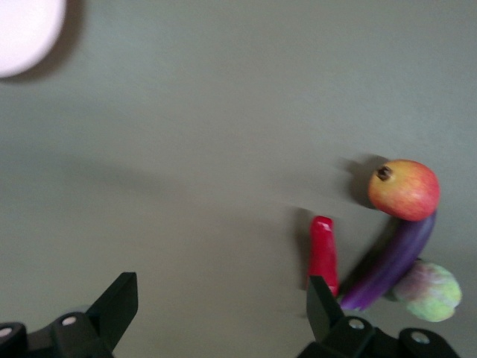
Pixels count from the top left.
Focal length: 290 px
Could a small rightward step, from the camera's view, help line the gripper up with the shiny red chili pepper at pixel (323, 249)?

yes

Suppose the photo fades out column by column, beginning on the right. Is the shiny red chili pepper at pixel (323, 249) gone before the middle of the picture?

yes

